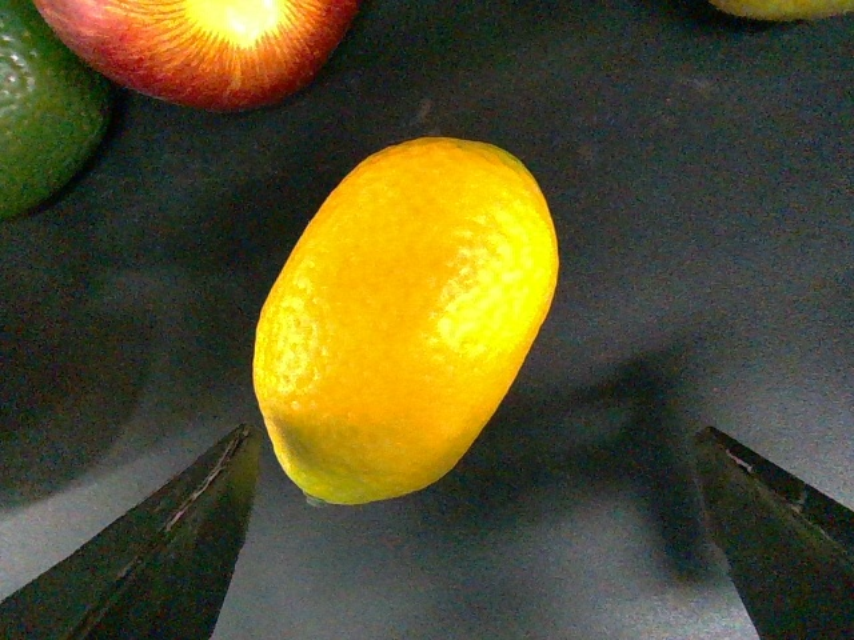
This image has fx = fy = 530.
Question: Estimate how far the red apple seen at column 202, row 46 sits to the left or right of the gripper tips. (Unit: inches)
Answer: left 2.1

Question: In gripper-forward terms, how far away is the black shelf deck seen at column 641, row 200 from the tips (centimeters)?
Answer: 5.6

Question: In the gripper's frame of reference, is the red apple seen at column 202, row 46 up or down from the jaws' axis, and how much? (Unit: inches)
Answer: up 2.6

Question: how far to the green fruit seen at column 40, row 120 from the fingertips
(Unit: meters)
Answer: 0.126

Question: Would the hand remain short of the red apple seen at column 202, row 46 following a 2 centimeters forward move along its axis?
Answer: Yes

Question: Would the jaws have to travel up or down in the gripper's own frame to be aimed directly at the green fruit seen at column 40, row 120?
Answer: up

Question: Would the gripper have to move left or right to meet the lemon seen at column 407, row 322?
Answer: left

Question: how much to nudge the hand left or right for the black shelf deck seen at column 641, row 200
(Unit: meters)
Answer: right 0.046

